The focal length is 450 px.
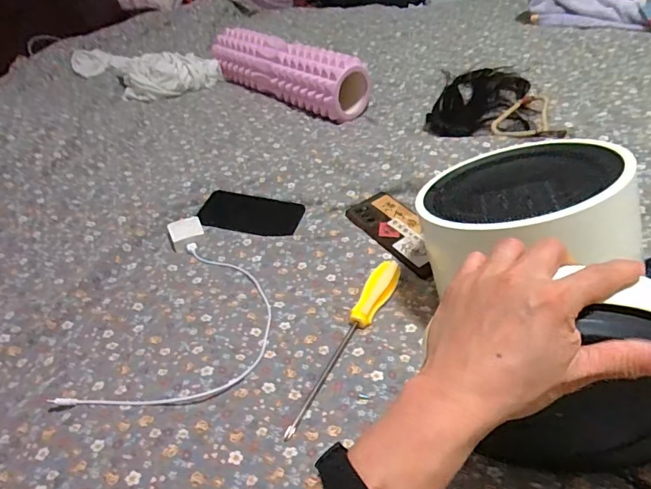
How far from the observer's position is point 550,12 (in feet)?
3.709

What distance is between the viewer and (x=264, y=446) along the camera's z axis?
15.75 inches

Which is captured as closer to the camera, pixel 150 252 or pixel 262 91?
pixel 150 252

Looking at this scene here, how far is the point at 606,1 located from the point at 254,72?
85.3 centimetres

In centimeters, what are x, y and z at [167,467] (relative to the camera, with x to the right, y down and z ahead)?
(-13.6, 19.1, 38.7)

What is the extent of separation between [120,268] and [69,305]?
83mm

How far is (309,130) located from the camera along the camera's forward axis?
0.889 metres

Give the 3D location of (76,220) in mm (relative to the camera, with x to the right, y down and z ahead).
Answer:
(-398, -38, 722)

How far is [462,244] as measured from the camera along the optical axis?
43.1cm

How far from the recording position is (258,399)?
435mm

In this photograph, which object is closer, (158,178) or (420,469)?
(420,469)

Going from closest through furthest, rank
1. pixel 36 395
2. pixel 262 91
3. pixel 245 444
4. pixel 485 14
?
pixel 245 444 < pixel 36 395 < pixel 262 91 < pixel 485 14

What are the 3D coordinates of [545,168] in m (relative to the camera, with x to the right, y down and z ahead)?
(0.233, -0.081, 0.479)

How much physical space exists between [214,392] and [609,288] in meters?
0.347

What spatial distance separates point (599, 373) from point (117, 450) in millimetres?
388

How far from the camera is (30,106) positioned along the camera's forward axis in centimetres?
90.4

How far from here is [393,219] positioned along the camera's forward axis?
63.2 centimetres

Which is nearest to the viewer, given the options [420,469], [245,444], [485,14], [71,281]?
[420,469]

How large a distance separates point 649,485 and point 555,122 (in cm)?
58.3

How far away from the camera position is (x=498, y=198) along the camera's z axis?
18.60 inches

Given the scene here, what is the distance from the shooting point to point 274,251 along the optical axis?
61.9cm

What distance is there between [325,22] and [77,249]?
43.56 inches
